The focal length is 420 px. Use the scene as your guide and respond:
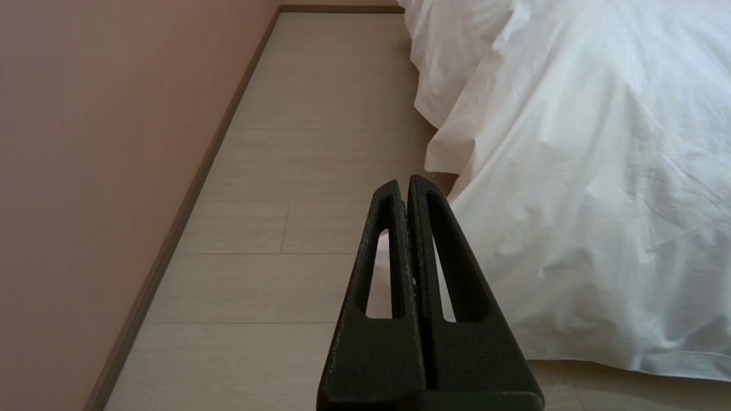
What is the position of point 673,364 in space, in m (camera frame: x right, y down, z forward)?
(0.464, 0.240, 0.622)

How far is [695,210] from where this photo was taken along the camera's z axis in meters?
0.485

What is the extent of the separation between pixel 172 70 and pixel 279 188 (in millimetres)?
414

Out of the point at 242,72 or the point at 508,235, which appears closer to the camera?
the point at 508,235

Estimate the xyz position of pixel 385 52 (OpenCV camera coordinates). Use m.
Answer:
(0.100, -0.773, 2.133)

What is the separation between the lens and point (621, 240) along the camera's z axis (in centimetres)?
50.2

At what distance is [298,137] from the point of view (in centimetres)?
147.9

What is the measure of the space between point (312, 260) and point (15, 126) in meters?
0.624

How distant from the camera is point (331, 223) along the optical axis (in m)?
1.139

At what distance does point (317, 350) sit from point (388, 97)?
3.881 ft

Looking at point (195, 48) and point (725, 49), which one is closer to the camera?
point (725, 49)

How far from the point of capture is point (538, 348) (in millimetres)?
644

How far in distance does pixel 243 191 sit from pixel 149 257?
1.187 feet

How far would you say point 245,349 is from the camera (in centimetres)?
84.1

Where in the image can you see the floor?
(292, 167)

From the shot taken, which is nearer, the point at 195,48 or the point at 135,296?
the point at 135,296

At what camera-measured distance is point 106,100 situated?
30.44 inches

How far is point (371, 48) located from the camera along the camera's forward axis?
217.7cm
